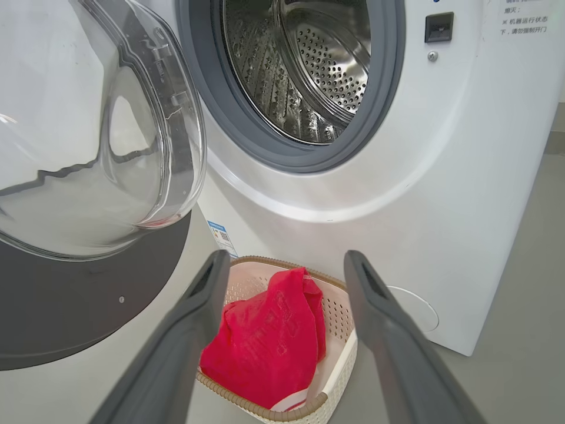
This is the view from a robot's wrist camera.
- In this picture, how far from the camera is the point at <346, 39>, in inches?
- 23.4 in
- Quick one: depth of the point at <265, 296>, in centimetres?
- 42.5 cm
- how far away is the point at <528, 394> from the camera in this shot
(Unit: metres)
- 0.390 m
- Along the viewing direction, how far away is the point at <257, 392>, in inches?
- 15.2 in
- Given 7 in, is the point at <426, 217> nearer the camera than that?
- nope
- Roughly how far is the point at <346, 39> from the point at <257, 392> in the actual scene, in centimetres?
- 65.9 cm
